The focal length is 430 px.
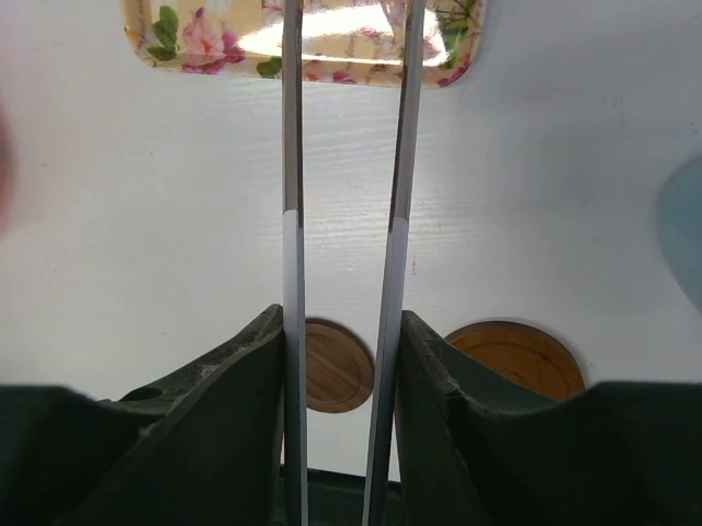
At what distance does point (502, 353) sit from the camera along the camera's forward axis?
29.1 centimetres

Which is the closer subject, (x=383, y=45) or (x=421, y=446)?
(x=421, y=446)

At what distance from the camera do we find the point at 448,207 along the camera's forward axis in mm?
269

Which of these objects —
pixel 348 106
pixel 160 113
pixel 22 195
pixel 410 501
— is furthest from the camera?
pixel 22 195

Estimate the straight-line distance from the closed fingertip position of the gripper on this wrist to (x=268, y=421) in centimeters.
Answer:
5.5

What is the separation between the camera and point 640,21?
20.6 cm

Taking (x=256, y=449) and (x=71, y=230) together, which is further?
(x=71, y=230)

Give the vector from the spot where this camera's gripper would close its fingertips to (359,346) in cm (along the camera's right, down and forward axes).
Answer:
(1.1, 4.7, 17.7)

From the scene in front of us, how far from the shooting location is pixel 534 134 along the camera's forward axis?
23.8 centimetres

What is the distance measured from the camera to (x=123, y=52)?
28.8 cm

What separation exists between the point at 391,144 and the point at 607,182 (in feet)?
0.406

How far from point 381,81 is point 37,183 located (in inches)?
11.97

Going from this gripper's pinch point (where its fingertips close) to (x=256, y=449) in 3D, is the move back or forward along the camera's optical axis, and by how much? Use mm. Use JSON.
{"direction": "back", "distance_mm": 62}

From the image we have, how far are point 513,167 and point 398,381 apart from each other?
17.8 centimetres

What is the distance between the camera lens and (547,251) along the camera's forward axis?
0.262 meters

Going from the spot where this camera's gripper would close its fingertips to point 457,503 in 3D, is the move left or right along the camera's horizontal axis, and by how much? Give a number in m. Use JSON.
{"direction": "right", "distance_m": 0.020}

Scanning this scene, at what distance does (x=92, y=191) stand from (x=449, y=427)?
36.5cm

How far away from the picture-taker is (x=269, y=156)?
0.288 metres

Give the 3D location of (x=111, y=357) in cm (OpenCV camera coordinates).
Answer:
(-23.5, 9.7, 42.4)

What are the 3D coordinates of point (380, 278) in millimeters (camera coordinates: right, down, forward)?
(22, 13, 303)

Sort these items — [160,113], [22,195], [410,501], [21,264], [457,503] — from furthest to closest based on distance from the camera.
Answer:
[21,264], [22,195], [160,113], [410,501], [457,503]

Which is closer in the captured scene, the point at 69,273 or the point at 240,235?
the point at 240,235

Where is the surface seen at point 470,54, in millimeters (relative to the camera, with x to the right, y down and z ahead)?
(62, -105, 218)

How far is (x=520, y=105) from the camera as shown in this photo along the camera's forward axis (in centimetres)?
23.5

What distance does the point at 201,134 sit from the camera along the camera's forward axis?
0.971 ft

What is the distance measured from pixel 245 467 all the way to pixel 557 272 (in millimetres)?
241

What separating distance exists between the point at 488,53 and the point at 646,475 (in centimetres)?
24.1
